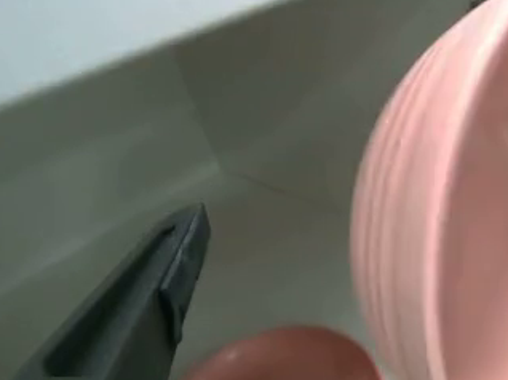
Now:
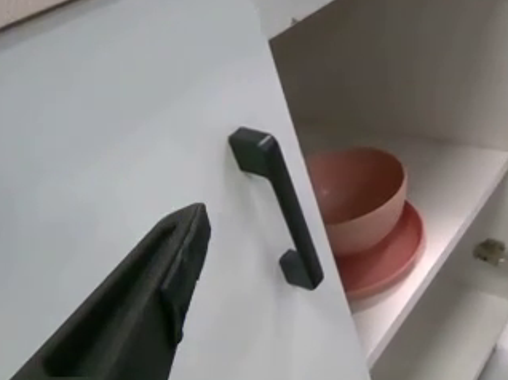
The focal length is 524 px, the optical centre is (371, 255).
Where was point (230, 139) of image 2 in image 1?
out of view
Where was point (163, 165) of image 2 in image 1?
out of view
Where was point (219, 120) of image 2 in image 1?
out of view
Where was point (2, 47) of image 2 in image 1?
out of view
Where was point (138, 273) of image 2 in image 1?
on the gripper
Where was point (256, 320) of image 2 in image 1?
out of view
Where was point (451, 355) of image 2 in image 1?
out of view
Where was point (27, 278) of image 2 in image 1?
out of view
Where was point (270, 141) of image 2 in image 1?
out of view
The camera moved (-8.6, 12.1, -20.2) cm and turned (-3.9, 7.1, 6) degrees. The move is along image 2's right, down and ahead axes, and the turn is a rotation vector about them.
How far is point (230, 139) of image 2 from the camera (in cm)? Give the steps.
Match in image 1: out of view, so can't triangulate
Estimated depth ≈ 23.0 cm
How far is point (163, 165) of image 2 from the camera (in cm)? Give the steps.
Match in image 1: out of view, so can't triangulate
Estimated depth ≈ 20.4 cm
